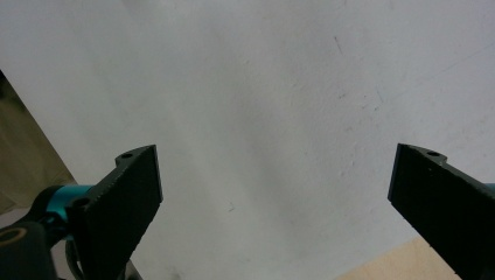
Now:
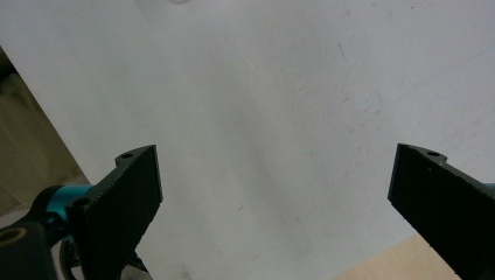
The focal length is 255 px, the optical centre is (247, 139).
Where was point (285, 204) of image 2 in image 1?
[279, 206]
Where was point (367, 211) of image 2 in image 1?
[365, 213]
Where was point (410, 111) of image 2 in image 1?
[411, 108]
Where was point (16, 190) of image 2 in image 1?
[13, 189]
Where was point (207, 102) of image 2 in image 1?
[196, 100]
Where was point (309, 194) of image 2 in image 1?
[304, 195]
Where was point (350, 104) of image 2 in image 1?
[347, 101]
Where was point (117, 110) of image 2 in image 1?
[103, 109]
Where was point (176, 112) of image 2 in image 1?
[164, 111]
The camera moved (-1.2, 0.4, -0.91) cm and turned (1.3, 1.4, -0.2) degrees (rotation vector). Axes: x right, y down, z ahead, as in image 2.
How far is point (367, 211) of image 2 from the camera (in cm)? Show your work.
Match in image 1: (365, 213)
Lens distortion: small
Without the rotation = (365, 213) rotated by (-1.3, -1.4, 0.2) degrees = (358, 219)
Shift in x = 358 - 367 = -9 px, too small to triangulate
Depth ~ 22.6 cm
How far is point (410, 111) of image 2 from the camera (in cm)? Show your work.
Match in image 1: (411, 108)
Lens distortion: small
Without the rotation = (411, 108) rotated by (-1.3, -1.4, 0.2) degrees = (402, 115)
Shift in x = 402 - 410 = -8 px, too small to triangulate
Depth ~ 21.8 cm
